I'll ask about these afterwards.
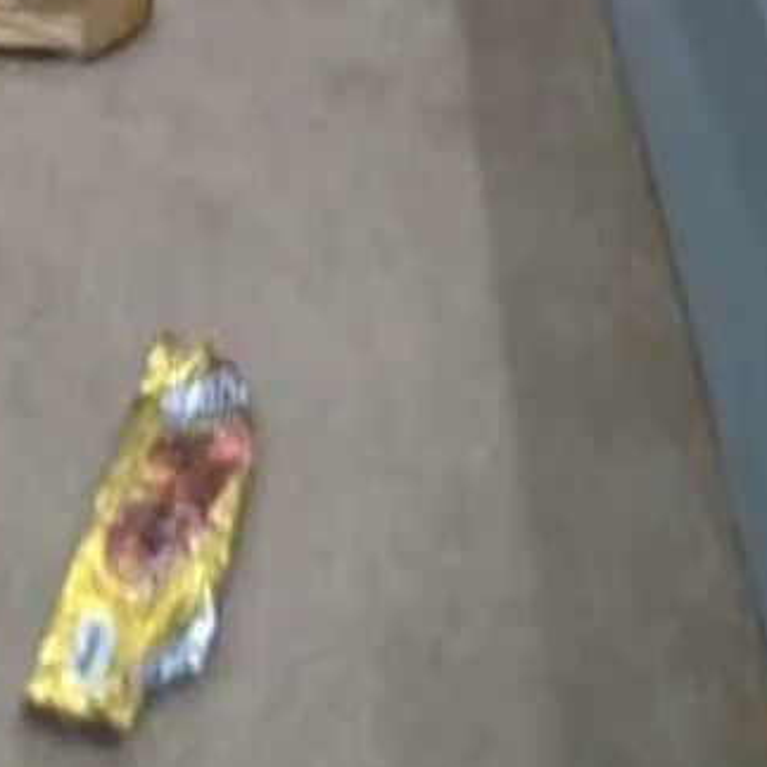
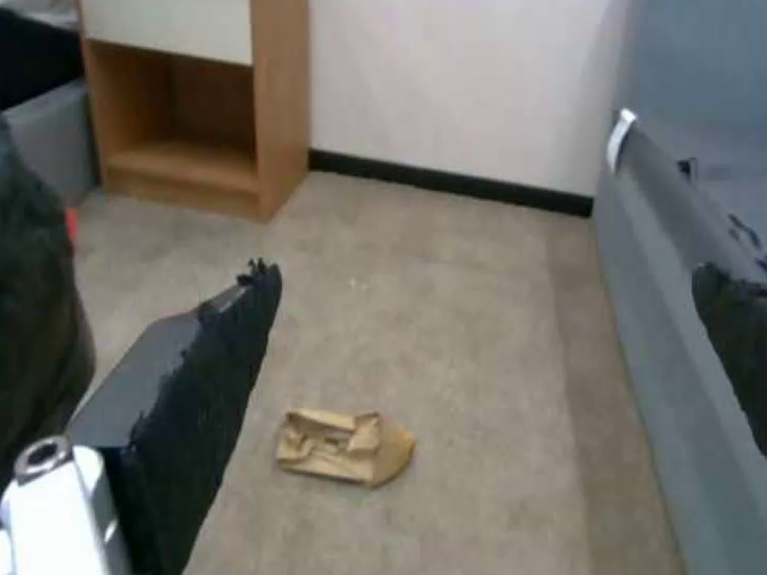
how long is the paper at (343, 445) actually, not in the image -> 178mm.
